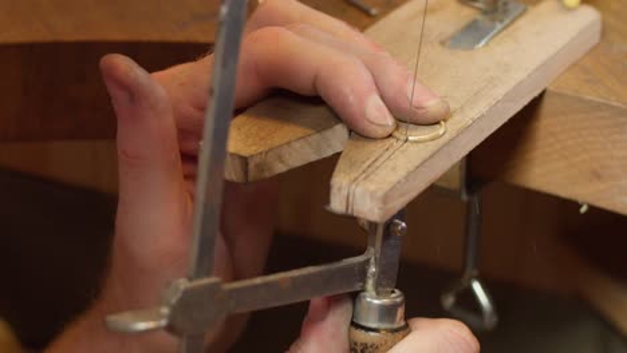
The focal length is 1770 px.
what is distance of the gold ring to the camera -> 27.4 in.
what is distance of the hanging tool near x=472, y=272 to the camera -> 36.1 in.
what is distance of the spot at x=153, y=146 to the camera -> 29.0 in.
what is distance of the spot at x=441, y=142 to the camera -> 27.5 in.
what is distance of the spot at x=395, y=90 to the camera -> 27.7 in.
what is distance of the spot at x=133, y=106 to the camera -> 28.5 in.
